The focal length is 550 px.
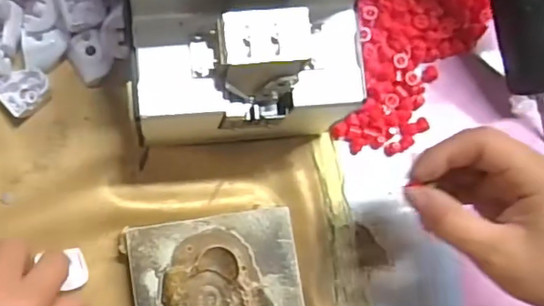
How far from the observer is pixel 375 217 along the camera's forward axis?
1.284 ft

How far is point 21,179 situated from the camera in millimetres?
345

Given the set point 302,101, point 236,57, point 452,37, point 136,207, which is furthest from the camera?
point 452,37

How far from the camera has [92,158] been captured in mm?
356

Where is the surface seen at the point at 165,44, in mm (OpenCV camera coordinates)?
(-60, -60, 305)

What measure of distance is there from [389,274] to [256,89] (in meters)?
0.16

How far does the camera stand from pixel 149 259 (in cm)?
32.9

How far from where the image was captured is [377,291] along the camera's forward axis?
37.6 centimetres

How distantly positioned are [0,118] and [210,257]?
169mm

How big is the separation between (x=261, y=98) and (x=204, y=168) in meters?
0.09

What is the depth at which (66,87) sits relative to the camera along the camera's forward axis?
36.5cm

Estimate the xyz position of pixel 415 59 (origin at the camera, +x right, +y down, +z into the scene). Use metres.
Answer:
(0.096, -0.063, 0.414)

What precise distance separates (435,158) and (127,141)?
18.9 cm

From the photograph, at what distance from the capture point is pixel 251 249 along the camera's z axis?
1.122ft

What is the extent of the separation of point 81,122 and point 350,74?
176mm

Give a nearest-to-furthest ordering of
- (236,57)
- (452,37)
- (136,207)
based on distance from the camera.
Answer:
(236,57), (136,207), (452,37)

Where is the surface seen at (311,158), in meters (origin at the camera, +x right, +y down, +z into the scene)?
(0.025, 0.005, 0.388)

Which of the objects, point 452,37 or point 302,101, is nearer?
point 302,101

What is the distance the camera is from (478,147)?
0.30 m

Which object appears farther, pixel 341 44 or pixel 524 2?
pixel 524 2

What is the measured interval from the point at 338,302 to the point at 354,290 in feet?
0.05

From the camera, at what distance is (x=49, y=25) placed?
354 millimetres

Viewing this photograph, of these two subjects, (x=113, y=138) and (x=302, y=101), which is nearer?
(x=302, y=101)
